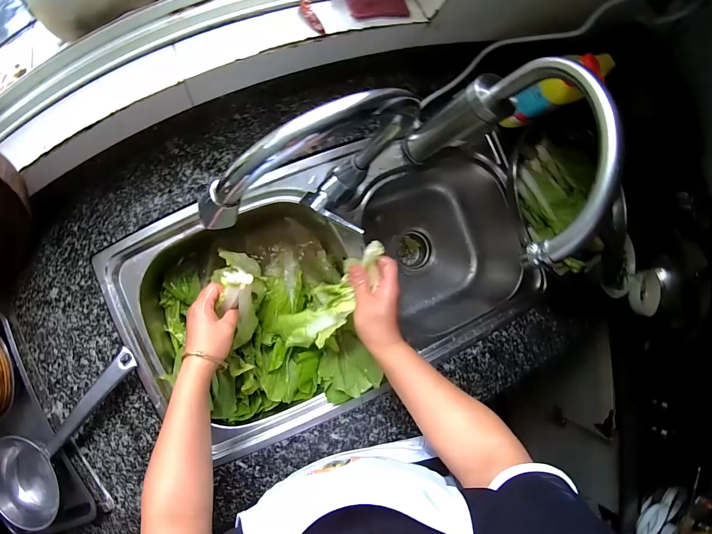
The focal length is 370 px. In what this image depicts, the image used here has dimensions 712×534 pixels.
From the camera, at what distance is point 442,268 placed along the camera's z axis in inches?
30.99

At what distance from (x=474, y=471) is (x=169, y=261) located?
0.56 meters

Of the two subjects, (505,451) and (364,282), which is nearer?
(505,451)

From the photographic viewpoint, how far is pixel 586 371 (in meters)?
0.83

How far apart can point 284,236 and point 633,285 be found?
0.76 meters

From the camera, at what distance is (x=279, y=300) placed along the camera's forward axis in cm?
60.8

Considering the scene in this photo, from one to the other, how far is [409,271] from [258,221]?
13.05 inches

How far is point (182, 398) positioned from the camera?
1.234 ft

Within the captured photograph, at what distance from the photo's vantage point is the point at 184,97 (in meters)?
0.41

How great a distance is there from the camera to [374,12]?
0.40m

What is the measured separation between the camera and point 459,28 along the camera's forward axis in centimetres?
45.6

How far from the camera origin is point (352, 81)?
550 mm

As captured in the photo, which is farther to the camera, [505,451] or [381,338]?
[381,338]

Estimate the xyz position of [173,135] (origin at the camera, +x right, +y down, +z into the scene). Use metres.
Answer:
(-0.268, -0.201, 0.479)

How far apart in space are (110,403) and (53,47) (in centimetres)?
57.1

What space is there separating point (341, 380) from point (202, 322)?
0.22m

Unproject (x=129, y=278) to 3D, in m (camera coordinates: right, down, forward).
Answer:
(-0.335, 0.011, 0.476)

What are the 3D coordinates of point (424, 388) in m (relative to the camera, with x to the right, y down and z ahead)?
(0.081, 0.142, 0.414)

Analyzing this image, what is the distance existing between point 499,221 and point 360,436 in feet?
1.64

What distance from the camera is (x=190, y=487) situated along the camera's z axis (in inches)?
12.91
